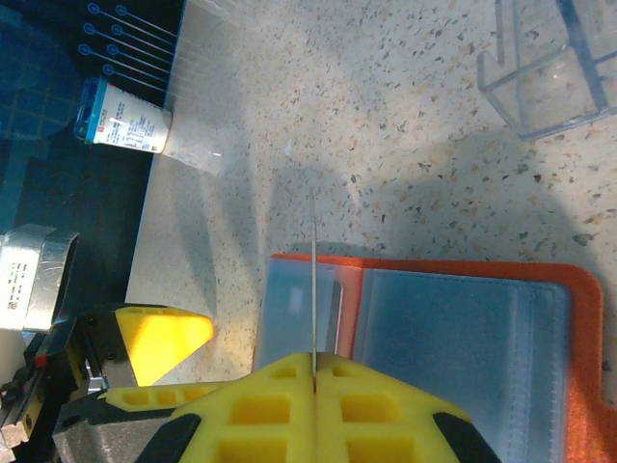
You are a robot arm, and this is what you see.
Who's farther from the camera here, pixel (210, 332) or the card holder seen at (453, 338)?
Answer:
pixel (210, 332)
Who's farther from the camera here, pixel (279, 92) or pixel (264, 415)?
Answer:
pixel (279, 92)
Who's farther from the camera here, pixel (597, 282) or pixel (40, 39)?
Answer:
pixel (40, 39)
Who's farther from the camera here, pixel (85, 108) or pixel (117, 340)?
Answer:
pixel (85, 108)
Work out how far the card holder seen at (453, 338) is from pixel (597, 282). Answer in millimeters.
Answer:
39 mm
